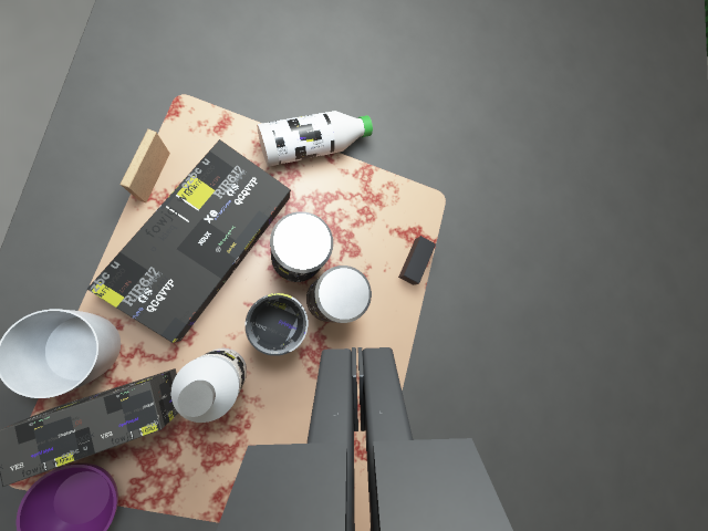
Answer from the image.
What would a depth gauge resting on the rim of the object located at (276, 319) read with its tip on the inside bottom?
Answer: 90 mm
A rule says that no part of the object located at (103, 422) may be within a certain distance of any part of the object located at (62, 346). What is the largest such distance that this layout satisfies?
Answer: 14 mm
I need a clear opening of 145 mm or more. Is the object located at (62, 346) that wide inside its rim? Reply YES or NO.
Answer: NO
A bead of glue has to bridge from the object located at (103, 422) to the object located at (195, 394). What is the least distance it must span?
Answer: 19 mm
